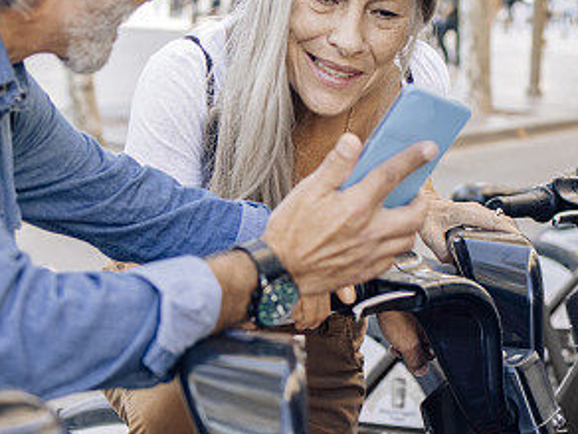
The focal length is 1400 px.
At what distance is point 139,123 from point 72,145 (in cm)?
61

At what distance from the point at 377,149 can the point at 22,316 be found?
46 cm

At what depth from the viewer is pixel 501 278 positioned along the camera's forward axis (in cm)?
212

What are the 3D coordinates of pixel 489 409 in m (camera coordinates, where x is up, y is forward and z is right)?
(-0.28, 2.01, 0.29)

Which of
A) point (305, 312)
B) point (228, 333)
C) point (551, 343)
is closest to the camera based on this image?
point (228, 333)

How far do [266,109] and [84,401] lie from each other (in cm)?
122

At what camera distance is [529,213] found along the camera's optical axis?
8.37 ft

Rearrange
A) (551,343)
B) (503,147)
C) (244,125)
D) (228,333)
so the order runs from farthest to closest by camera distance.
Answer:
(503,147) > (551,343) > (244,125) > (228,333)

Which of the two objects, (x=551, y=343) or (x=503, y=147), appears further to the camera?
(x=503, y=147)

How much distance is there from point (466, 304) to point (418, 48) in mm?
1064

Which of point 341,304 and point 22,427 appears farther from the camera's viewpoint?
point 341,304

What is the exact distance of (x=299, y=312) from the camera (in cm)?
177

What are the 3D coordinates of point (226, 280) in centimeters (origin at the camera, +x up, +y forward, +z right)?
(-7, 151, -7)

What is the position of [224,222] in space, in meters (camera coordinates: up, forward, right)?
(-0.01, 2.10, -0.10)

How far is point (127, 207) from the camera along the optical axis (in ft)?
6.67

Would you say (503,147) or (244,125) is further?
(503,147)

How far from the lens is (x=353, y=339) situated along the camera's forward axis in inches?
101

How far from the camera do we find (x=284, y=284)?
5.17 ft

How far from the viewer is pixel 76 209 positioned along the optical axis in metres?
2.00

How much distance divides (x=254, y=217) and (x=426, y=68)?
84 cm

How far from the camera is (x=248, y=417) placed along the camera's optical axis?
1.36 m

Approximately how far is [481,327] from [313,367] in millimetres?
627

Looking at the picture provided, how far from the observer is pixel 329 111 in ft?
8.49
